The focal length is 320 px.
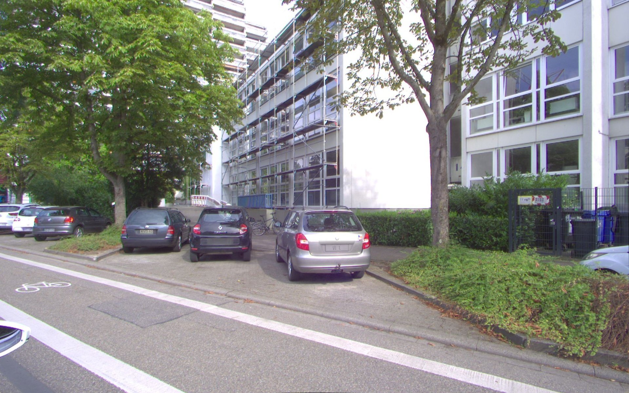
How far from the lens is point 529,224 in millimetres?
10708

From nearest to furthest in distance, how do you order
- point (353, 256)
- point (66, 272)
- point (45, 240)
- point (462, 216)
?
point (353, 256)
point (66, 272)
point (462, 216)
point (45, 240)

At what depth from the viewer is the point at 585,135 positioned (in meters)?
13.0

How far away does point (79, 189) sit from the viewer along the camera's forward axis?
26188 millimetres

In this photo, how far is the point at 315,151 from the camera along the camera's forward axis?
17594mm

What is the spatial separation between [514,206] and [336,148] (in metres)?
8.32

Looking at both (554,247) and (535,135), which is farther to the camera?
(535,135)

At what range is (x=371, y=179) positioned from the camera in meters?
16.2

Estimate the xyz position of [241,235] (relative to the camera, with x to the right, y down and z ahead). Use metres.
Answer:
(-2.02, 0.88, 8.84)

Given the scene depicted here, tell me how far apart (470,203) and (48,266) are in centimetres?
1246

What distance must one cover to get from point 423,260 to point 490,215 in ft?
17.8

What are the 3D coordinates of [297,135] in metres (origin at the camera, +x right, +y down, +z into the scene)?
(-0.98, -3.75, 18.59)

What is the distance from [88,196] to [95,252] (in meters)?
18.7

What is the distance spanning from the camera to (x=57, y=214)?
543 inches

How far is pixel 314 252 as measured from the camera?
6.04 meters

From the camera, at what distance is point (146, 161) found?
19835 mm

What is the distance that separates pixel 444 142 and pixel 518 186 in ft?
18.8

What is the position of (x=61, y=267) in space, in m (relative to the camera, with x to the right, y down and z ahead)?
(-6.38, 1.57, 8.09)

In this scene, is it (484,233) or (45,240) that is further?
(45,240)

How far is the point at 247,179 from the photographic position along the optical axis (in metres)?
24.3

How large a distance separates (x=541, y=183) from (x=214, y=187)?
25888mm

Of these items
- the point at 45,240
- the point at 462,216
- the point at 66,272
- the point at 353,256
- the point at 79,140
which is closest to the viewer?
the point at 353,256
